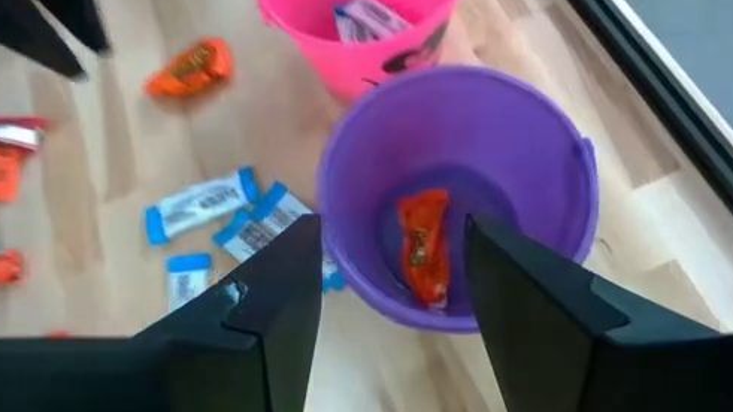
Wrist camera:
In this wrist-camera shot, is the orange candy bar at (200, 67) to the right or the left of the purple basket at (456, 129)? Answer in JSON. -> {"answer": "left"}
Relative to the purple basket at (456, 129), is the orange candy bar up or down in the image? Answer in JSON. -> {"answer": "up"}
